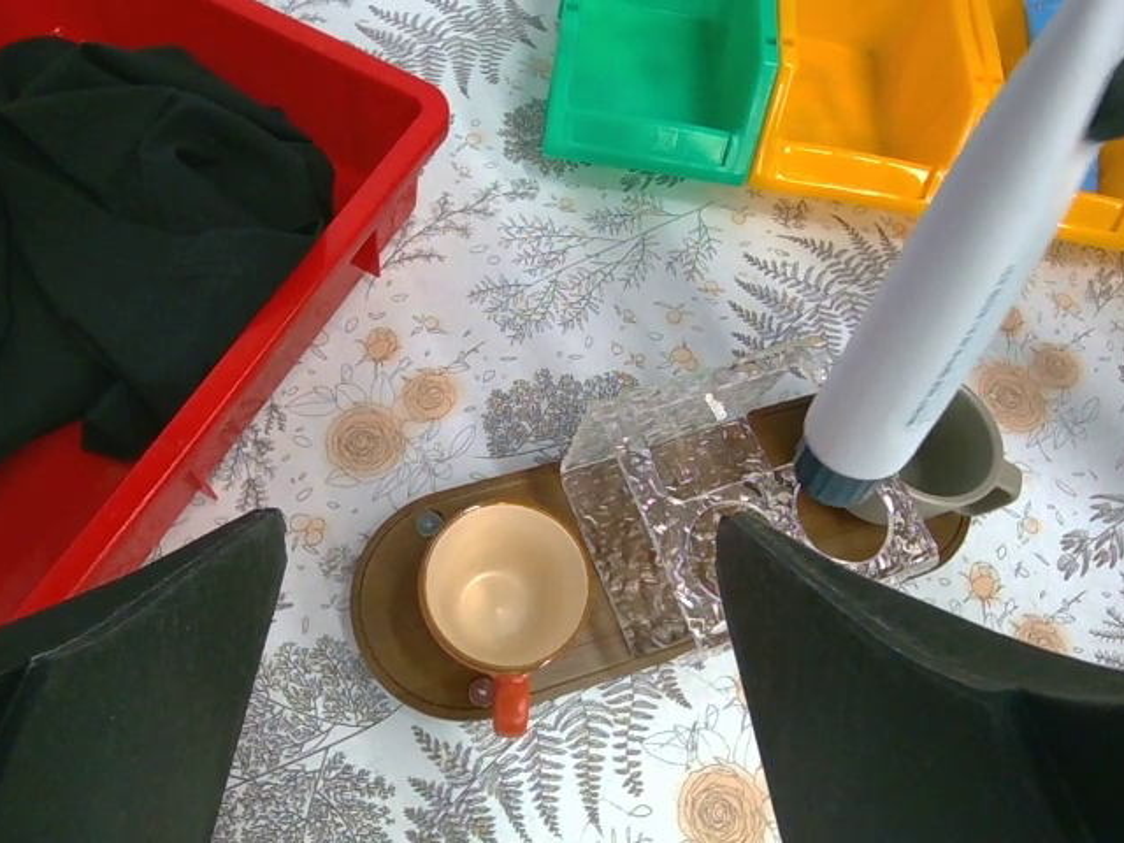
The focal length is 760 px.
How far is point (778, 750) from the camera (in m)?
0.12
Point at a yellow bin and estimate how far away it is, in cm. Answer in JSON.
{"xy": [884, 88], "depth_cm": 51.8}
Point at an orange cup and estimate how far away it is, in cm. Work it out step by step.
Location: (506, 566)
Edge pixels: (422, 571), (567, 647)
Apparent size = √((567 − 422)² + (647 − 571)²) = 164 px
True size ≈ 5.9 cm
Distance from the camera = focal length × true size / apparent size = 760 × 5.9 / 164 = 27.3 cm
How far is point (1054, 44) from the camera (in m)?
0.14
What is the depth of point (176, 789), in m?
0.10
